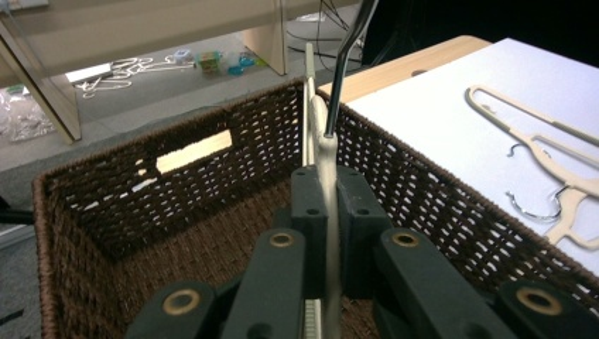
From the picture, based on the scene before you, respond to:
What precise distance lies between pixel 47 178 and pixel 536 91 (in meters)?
0.681

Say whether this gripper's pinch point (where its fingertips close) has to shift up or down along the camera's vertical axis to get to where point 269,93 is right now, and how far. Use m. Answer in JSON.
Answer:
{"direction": "up", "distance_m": 0.086}

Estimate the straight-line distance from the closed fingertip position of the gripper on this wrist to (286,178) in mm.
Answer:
275

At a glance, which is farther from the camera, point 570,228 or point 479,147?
point 479,147

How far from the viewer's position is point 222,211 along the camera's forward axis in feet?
1.136

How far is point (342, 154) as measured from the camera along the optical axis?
1.065 feet

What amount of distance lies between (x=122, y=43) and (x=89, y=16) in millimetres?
141

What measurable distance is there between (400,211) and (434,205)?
0.042 meters

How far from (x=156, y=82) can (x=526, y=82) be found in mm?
1817

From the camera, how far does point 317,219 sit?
7.9 centimetres

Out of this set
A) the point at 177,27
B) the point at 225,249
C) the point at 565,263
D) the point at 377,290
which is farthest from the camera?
the point at 177,27

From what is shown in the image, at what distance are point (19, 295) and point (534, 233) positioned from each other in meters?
1.261

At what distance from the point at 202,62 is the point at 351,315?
1.844 m

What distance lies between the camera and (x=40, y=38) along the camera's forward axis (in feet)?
3.859

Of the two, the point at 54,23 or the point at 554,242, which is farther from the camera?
the point at 54,23

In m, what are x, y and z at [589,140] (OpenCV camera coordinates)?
(0.409, -0.041, 0.430)

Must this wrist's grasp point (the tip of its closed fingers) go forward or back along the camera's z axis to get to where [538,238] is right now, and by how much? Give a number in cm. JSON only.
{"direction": "forward", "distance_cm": 7.0}

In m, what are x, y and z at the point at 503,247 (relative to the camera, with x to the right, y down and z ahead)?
(0.135, 0.052, 0.202)

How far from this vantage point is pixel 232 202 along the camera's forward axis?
0.354 meters

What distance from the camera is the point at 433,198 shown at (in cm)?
23.8

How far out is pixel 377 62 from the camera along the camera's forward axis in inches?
61.61

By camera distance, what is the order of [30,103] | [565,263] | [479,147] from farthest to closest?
[30,103] → [479,147] → [565,263]

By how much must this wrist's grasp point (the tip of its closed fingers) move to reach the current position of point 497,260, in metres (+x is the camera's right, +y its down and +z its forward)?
(0.127, 0.055, 0.096)

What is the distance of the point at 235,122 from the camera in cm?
31.3

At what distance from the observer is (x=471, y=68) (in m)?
0.579

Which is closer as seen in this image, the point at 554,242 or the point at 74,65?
the point at 554,242

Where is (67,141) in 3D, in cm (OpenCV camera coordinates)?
(-110.1, -13.2, 143.9)
